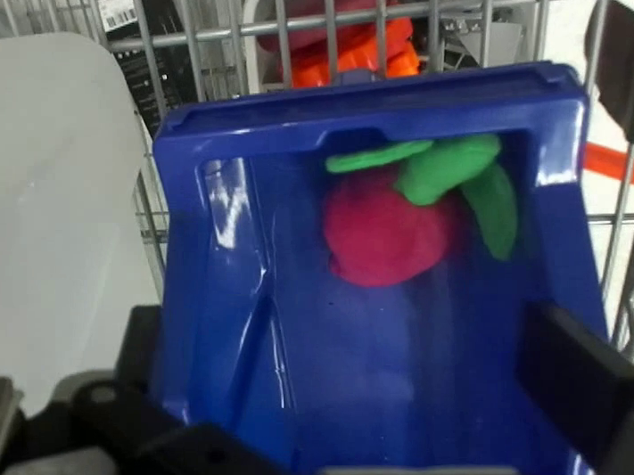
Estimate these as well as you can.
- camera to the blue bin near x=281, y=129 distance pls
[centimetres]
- 22.3 cm
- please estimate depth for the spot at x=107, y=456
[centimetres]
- 10.1 cm
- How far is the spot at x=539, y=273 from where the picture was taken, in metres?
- 0.213 m
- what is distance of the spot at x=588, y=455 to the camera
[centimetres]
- 13.9 cm
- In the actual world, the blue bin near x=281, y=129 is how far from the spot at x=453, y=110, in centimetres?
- 5.5 cm
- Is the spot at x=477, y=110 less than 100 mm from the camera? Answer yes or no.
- no
